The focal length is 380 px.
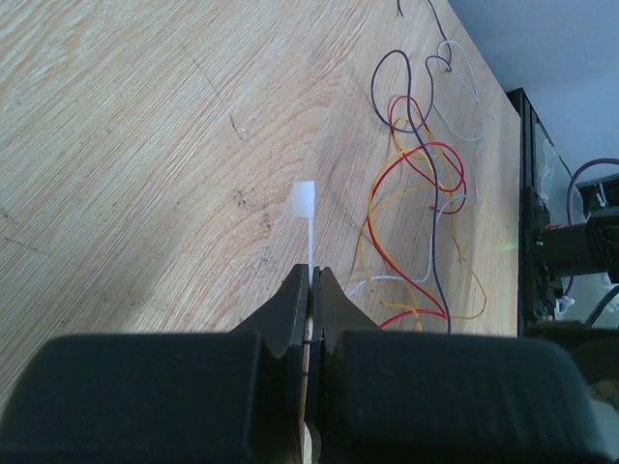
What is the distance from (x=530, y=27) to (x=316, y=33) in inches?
17.94

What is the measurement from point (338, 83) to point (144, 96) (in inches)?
6.26

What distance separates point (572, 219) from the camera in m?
0.667

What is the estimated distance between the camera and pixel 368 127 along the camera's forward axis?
308 mm

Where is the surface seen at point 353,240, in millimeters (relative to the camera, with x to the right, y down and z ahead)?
(30, 5, 265)

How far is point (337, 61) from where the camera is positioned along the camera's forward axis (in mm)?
298

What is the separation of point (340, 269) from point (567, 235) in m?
0.365

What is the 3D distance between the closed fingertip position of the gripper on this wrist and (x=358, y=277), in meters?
0.117

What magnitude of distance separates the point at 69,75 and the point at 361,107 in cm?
20.8

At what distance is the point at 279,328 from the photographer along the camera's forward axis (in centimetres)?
8.3

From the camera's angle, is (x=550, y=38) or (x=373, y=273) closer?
(x=373, y=273)

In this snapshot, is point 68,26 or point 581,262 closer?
point 68,26

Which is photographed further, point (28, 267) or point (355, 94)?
point (355, 94)

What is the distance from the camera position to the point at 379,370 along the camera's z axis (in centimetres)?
3.2

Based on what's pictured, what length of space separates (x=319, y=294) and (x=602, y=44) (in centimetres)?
69.2

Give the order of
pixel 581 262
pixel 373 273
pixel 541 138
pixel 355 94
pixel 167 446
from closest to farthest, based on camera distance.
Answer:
pixel 167 446 < pixel 373 273 < pixel 355 94 < pixel 581 262 < pixel 541 138

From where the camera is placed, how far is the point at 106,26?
17.8 cm

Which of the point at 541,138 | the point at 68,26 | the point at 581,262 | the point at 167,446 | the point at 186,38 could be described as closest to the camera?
the point at 167,446

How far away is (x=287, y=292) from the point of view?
0.358 ft

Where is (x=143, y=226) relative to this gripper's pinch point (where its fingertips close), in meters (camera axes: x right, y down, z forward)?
(-0.068, -0.021, 0.020)

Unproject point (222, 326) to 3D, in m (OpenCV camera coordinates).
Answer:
(-0.042, 0.046, 0.185)

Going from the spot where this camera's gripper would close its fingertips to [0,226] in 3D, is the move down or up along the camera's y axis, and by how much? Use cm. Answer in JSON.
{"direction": "up", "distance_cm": 2.0}

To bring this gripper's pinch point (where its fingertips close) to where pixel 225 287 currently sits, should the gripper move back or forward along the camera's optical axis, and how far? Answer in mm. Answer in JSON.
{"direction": "forward", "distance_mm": 41}

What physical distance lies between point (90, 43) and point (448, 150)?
33.5 cm

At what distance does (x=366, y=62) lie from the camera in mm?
327

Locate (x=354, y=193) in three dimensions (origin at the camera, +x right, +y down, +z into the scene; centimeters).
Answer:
(3.2, -2.9, 27.6)

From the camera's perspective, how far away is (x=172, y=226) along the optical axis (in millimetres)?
179
